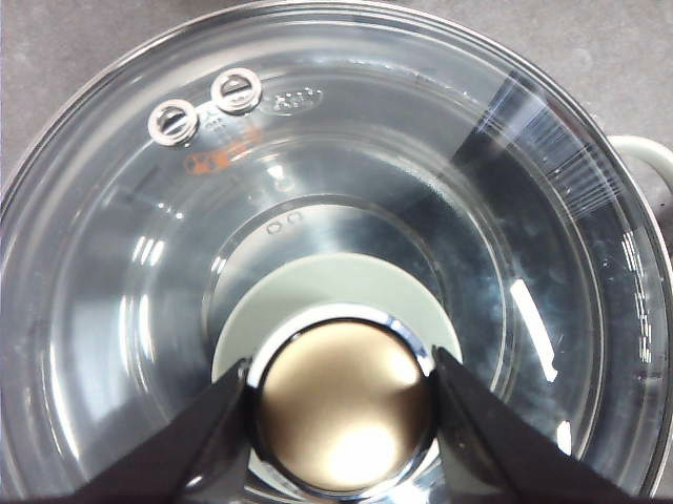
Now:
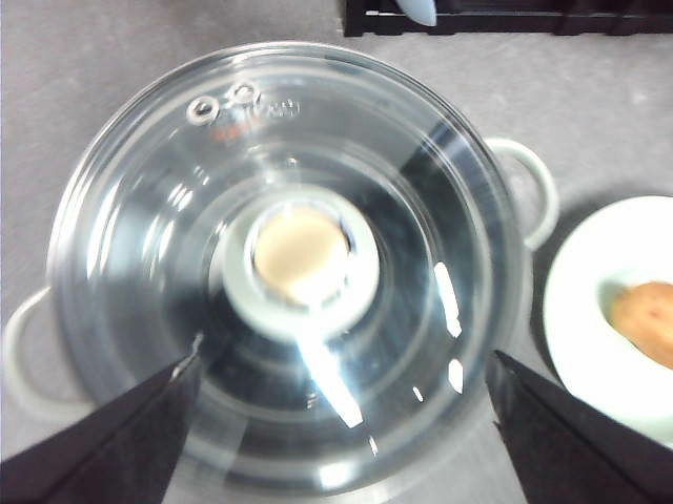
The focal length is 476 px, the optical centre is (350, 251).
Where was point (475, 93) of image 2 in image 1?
[552, 48]
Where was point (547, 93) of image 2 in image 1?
[646, 45]
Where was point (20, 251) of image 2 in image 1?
out of view
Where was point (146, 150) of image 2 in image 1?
[93, 184]
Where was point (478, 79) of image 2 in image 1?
[556, 28]
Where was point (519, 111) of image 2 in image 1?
[610, 71]
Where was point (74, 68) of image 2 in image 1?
[24, 41]
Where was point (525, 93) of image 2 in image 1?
[617, 46]
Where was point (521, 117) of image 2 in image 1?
[612, 78]
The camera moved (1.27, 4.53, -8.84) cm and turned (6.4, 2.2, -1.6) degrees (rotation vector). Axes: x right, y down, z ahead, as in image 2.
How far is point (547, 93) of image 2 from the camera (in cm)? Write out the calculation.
Same point in image 1: (646, 45)
Lens distortion: small
Without the rotation = (646, 45) rotated by (-6.4, -2.2, 1.6) degrees = (615, 117)
Disparity in x = 615 − 547 = 68 px
Pixels from centre = 615 − 350 = 265 px
Depth = (focal length × move right − pixels from centre × move ahead) ÷ disparity = (476 × 1.27 − 265 × (-8.84)) ÷ 68 = (604.52 − (-2342.6)) ÷ 68 = 2947.12 ÷ 68 = 43.3 cm
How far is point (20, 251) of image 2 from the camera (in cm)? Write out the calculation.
Same point in image 1: out of view, so can't triangulate
Depth ≈ 37.2 cm
